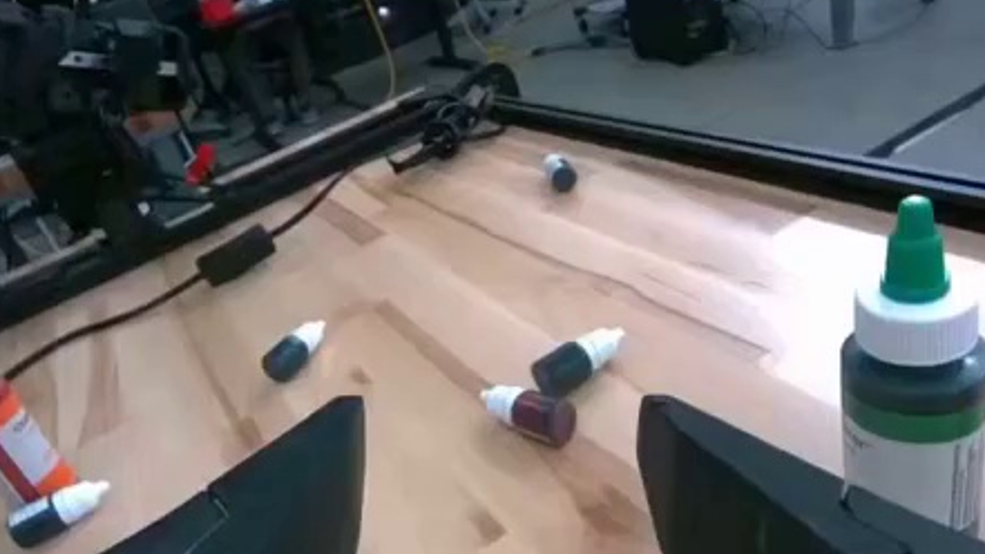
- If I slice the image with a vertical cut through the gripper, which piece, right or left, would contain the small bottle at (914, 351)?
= right
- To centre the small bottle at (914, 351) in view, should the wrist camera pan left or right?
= right
